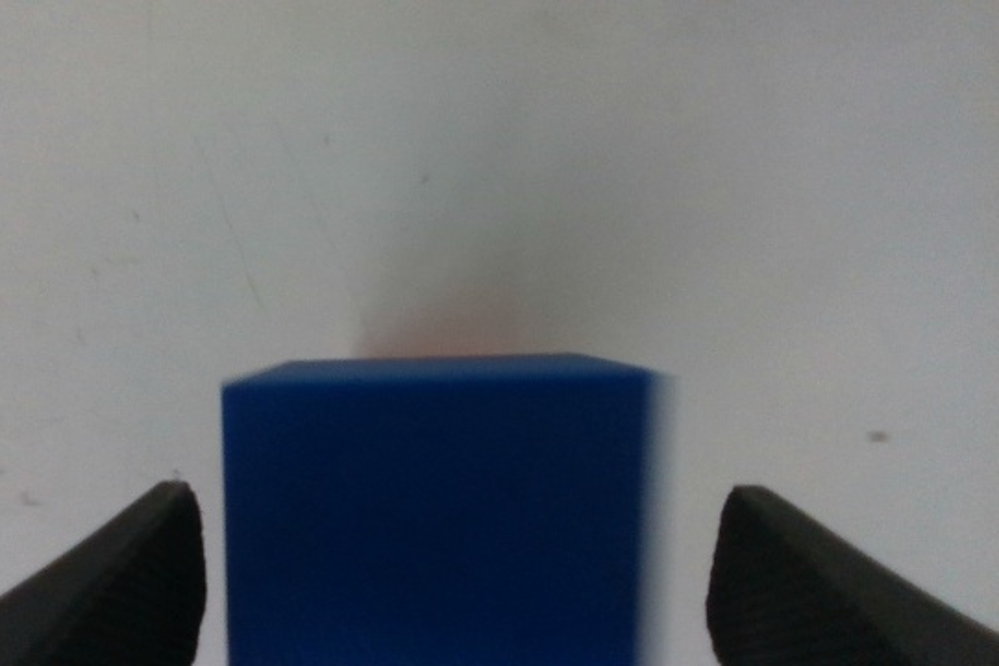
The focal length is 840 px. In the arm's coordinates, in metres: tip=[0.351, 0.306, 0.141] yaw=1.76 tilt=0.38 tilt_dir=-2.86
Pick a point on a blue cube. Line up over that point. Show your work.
Blue cube: at (441, 509)
Going straight down, the gripper lands at: (451, 519)
Error right in the picture ~ -0.002 m
Error up in the picture ~ 0.001 m
Picture right, in the arm's axes = (cos(yaw), sin(yaw)) = (cos(1.76), sin(1.76)) = (-0.188, 0.982)
Picture up, in the arm's axes = (-sin(yaw), cos(yaw)) = (-0.982, -0.188)
Move = error right * picture right + error up * picture up = -0.002 * (-0.188, 0.982) + 0.001 * (-0.982, -0.188) = (-0.001, -0.002) m
Goal = tip + move = (0.351, 0.306) + (-0.001, -0.002) = (0.350, 0.304) m
Distance to move = sqrt((-0.001)**2 + (-0.002)**2) = 0.002 m
Lined up before moving (within 0.02 m)? 0.002 < 0.02, so yes
